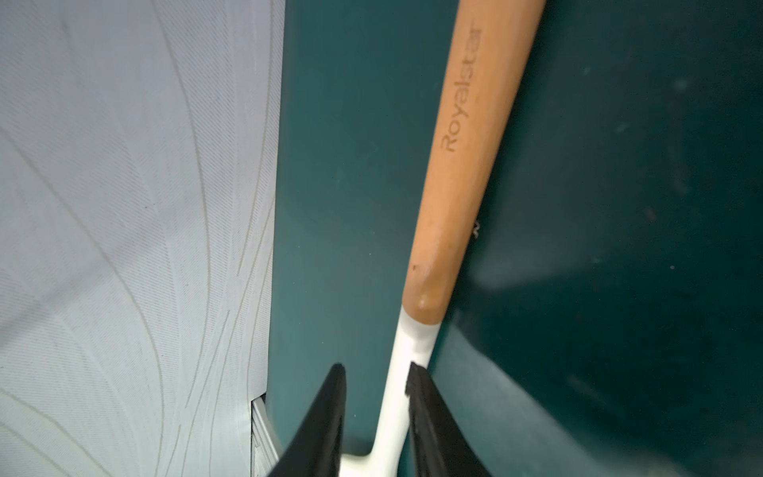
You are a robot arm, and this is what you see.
[INFO] the wood-handled spatula seen at (466, 164) horizontal offset from tool tip: right 0.026 metres
[INFO] the wood-handled spatula seen at (466, 164) vertical offset from gripper line, end-effector frame: up 0.069 metres
[INFO] lens-to-wood-handled spatula seen at (466, 164) distance: 0.078 metres
